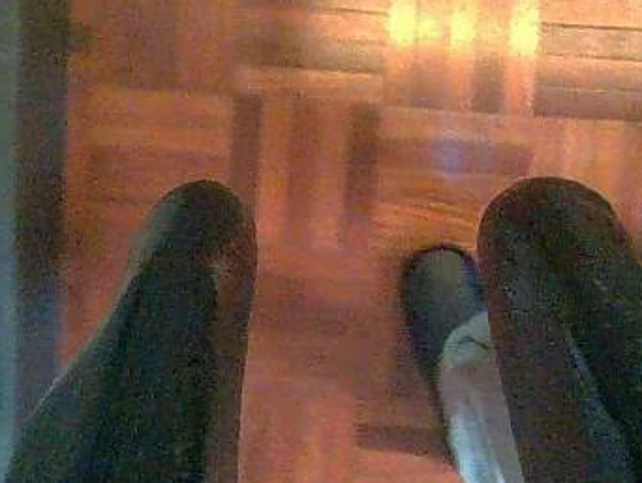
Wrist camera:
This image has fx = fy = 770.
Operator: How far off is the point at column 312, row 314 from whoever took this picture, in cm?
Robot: 66.0 centimeters
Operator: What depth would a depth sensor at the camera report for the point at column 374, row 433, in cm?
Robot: 67.5 centimeters
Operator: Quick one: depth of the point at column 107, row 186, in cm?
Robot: 65.8 centimeters
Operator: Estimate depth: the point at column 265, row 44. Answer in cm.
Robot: 62.3 centimeters
